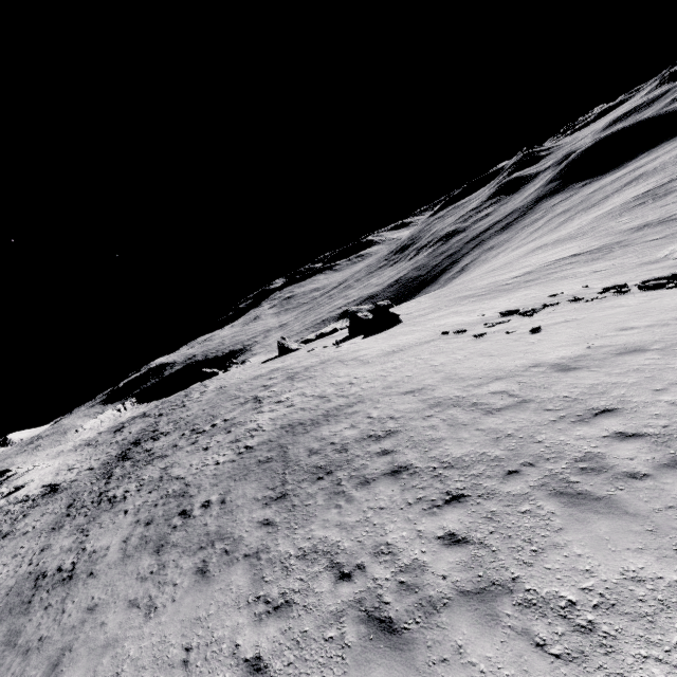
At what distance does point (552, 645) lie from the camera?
4289 millimetres

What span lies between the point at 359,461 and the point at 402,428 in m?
1.84

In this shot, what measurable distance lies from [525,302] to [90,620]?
29.9 m

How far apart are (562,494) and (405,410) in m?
6.45

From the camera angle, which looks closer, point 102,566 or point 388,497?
point 388,497

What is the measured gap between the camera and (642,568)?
15.1 ft

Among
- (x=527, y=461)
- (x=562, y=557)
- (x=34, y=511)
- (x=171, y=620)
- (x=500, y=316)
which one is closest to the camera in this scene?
(x=562, y=557)

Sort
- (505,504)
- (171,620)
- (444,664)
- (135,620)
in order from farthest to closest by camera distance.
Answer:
(135,620), (171,620), (505,504), (444,664)

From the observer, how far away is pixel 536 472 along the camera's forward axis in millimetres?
7039

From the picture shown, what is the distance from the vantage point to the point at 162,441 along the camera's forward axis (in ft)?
90.0

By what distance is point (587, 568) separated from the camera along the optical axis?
4914 mm

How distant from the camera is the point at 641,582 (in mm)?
4477

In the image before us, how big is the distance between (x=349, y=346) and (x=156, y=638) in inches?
996

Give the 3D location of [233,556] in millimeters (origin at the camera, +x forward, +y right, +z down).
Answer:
(9180, -2854, 5924)

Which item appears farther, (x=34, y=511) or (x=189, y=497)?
(x=34, y=511)

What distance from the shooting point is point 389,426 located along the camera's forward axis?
39.0ft

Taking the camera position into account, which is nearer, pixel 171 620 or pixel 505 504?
pixel 505 504

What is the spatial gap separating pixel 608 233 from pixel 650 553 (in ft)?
179

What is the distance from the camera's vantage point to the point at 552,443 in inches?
300

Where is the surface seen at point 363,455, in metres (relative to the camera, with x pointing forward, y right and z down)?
(10.93, 0.80, 3.77)

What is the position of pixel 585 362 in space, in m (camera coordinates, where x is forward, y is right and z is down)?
(10.87, 7.93, 0.76)

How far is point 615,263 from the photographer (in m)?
30.7

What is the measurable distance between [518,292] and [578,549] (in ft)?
102
